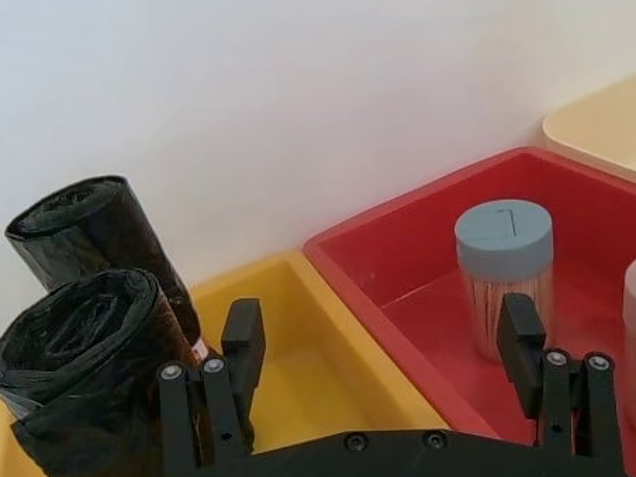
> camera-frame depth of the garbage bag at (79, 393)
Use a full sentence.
The garbage bag at (79, 393) appears at a camera distance of 13.3 centimetres.
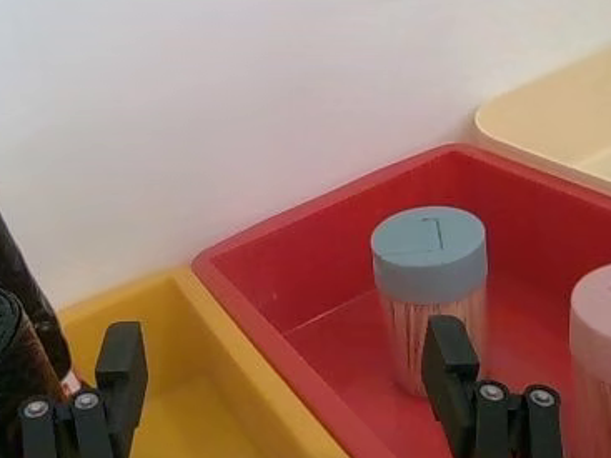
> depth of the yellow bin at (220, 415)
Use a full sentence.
The yellow bin at (220, 415) appears at a camera distance of 33.9 centimetres.
